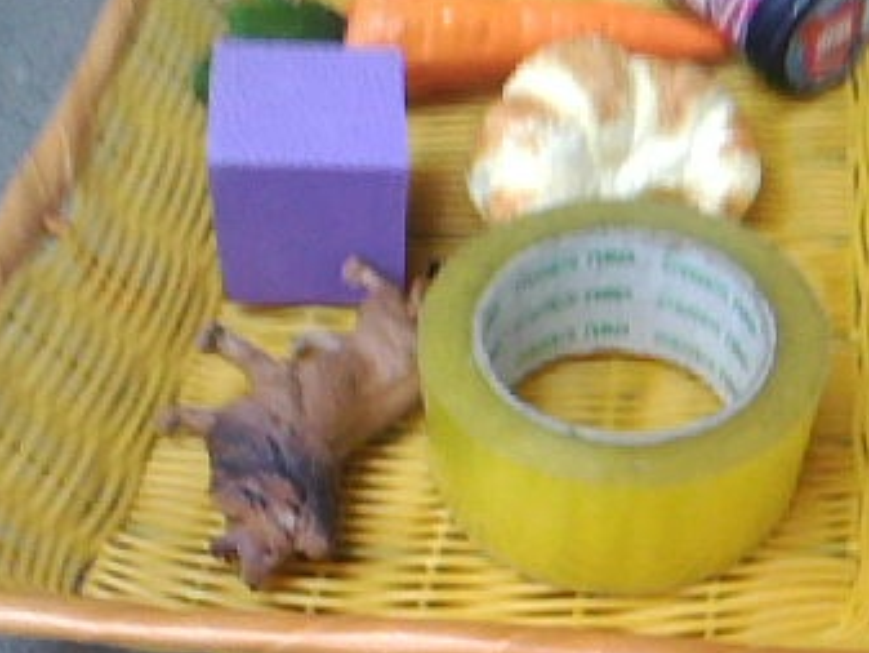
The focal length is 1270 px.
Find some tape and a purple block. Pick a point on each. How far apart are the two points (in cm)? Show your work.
Tape: pixel (589, 507), depth ≈ 31.6 cm
Purple block: pixel (308, 117), depth ≈ 39.0 cm
Difference in the image plane ≈ 14.3 cm
Depth difference = 39.0 - 31.6 = 7.4 cm
Total distance = √(difference in the image plane² + depth difference²) = √(14.3² + 7.4²) = 16.1 cm
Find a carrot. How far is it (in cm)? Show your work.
Pixel: (462, 34)
Edges: (346, 38), (725, 38)
Span in pixels = 725 - 346 = 379 px
Actual span ≈ 14.1 cm
Depth = focal length × actual span / span in pixels = 1270 × 14.1 / 379 = 47.2 cm
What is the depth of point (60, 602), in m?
0.280
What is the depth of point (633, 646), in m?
0.272
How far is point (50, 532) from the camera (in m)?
0.347
